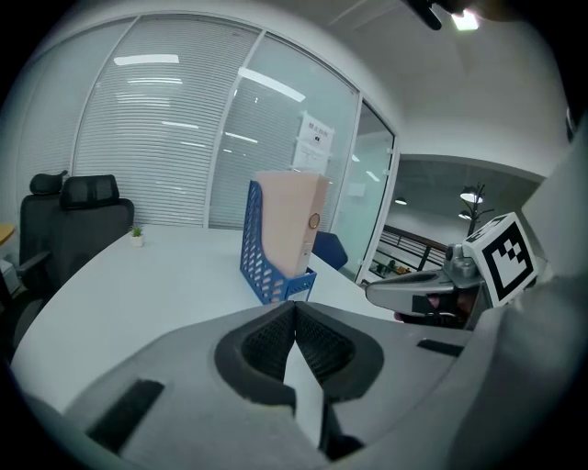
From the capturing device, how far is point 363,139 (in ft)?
4.33

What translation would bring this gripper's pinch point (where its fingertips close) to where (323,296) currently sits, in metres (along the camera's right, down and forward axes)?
(0.092, 0.159, 0.331)

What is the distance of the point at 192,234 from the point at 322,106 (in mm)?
1390

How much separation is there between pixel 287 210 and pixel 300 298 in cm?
20.9

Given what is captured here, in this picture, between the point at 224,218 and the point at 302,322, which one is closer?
the point at 302,322

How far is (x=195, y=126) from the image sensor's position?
0.60m

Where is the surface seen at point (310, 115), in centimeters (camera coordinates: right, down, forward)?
(12.4, -95.0, 90.5)

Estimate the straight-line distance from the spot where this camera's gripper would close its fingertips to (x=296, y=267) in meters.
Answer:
0.16

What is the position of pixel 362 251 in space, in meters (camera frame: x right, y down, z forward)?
(1.011, 0.260, 1.933)

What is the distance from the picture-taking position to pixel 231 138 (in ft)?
2.42

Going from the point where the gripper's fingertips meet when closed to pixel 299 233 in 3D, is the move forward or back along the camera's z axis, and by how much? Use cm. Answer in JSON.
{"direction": "forward", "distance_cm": 15.1}

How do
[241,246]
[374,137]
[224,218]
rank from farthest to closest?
[374,137]
[224,218]
[241,246]

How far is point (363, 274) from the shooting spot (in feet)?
6.49

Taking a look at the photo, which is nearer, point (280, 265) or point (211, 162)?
point (280, 265)

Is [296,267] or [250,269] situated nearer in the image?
[296,267]

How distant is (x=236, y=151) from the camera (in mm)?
782

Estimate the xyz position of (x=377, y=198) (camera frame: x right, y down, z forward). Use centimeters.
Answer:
(116.1, -49.3, 175.0)

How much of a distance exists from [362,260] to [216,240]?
2.00m

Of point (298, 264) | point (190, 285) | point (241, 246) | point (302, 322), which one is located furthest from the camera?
point (241, 246)

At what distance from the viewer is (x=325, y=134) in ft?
3.35

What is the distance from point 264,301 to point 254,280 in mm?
74

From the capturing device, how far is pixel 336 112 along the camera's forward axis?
1004mm

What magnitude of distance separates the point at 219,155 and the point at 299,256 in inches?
33.96

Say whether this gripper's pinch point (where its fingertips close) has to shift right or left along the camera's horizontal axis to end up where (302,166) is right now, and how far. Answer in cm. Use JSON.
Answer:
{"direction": "right", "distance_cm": 5.6}

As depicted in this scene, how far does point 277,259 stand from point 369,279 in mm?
2196

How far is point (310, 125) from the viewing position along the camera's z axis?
0.93 m

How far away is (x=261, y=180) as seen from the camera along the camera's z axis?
0.34m
